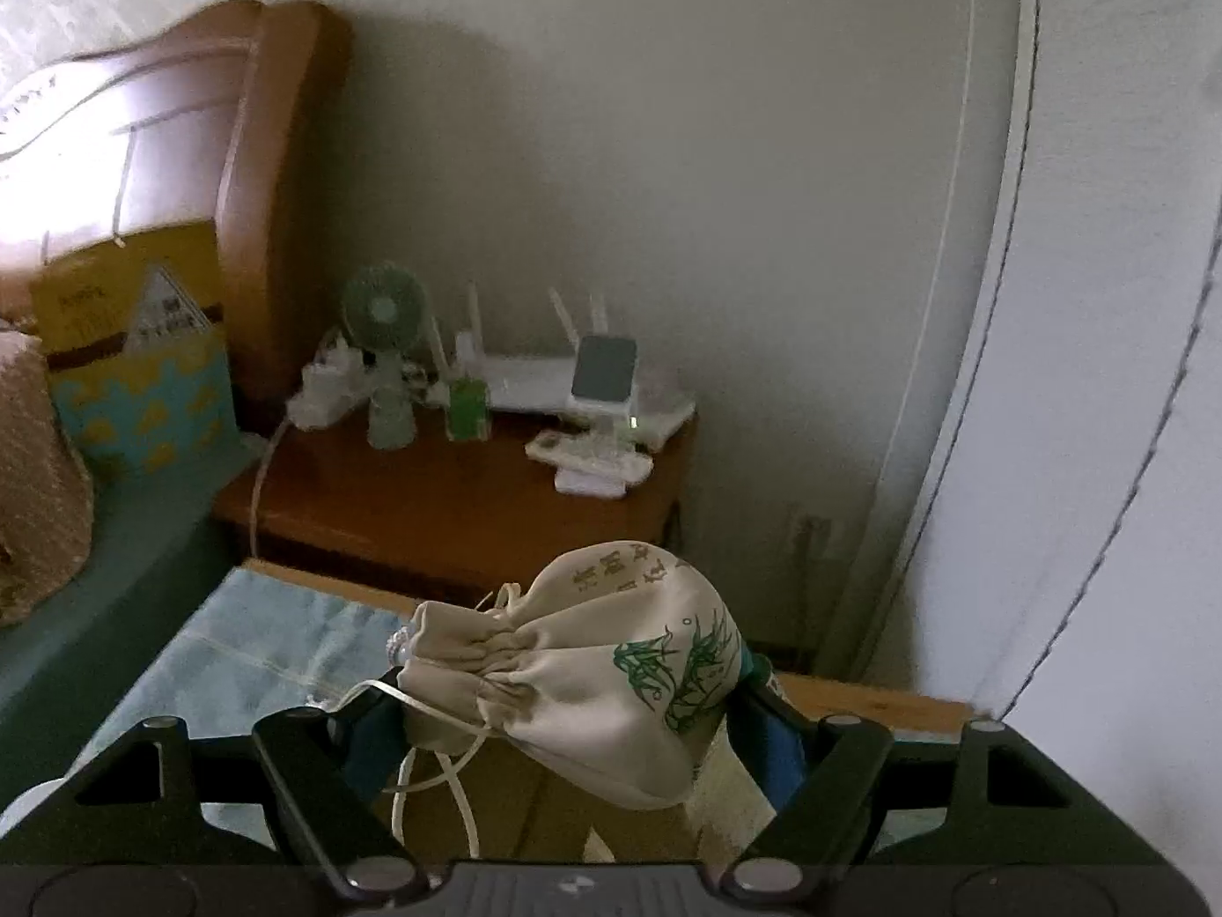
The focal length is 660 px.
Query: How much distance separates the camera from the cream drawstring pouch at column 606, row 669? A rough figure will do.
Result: 12cm
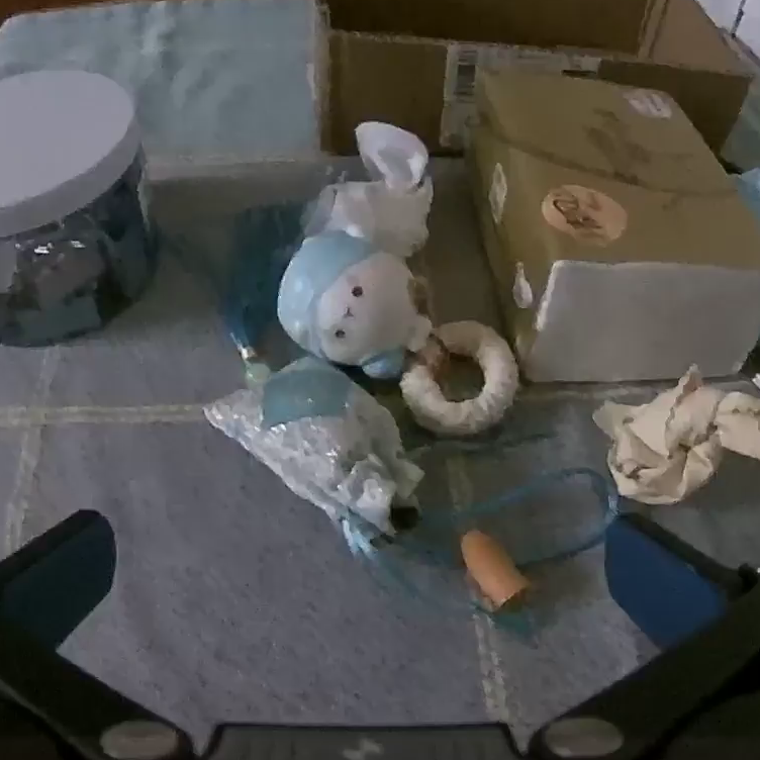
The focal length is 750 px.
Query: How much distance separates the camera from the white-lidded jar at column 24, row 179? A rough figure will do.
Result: 23cm
